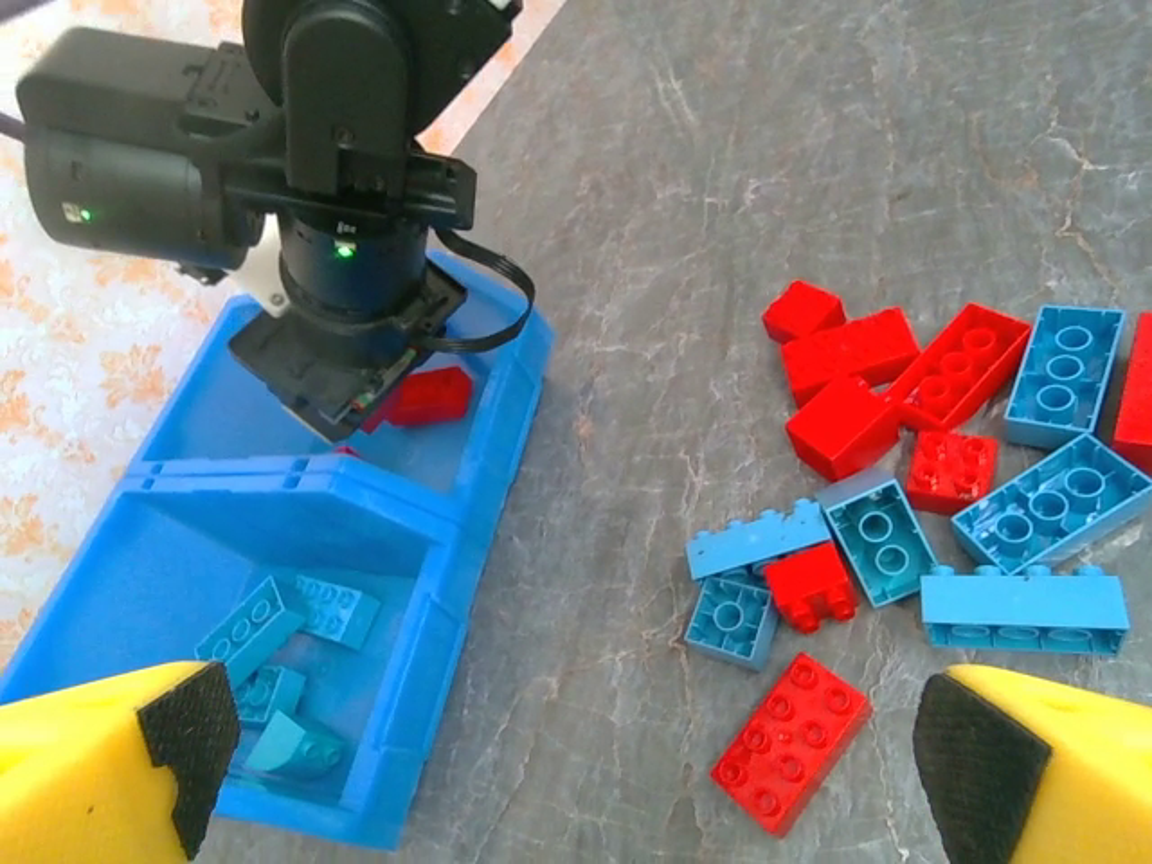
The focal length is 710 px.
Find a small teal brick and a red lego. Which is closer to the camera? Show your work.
Small teal brick: pixel (294, 747), depth ≈ 36.9 cm
Red lego: pixel (810, 719), depth ≈ 27.8 cm
Depths: 27.8 < 36.9
Answer: red lego
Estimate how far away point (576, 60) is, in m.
0.722
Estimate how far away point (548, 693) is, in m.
0.359
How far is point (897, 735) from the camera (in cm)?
27.9
